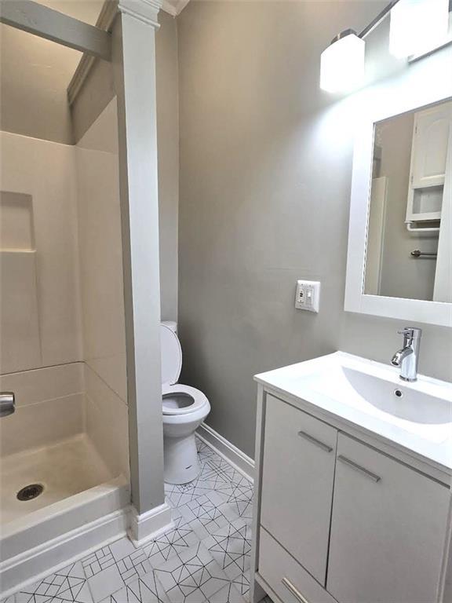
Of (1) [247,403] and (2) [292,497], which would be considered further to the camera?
(1) [247,403]

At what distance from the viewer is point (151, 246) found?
49.9 inches

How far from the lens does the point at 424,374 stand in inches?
39.6

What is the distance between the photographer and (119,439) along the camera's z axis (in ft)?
4.94

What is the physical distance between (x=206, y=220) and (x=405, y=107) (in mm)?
1205

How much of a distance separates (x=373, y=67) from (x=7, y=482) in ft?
8.22

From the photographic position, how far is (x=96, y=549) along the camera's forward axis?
1330 mm

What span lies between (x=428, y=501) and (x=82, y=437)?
198cm

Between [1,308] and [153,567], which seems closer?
[153,567]

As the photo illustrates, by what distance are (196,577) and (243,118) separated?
6.88ft

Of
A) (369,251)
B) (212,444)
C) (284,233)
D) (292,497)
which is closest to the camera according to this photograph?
(292,497)

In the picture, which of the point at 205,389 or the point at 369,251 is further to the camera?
the point at 205,389

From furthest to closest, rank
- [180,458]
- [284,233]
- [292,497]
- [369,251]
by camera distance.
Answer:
1. [180,458]
2. [284,233]
3. [369,251]
4. [292,497]

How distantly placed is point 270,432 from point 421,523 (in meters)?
0.46

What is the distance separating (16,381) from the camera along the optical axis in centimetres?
181

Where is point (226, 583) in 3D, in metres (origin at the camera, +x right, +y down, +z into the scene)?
(0.00, 1.08, 1.20)

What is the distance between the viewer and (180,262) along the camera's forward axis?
228cm

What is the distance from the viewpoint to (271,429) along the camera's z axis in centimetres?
101

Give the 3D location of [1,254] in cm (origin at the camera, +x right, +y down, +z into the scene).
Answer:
(-123, -26, 172)

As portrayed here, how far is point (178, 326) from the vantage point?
7.69ft

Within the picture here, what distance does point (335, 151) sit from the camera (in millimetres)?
1231

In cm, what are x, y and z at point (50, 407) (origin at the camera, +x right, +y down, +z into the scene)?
(-108, 65, 192)

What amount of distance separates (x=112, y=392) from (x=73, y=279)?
811 millimetres
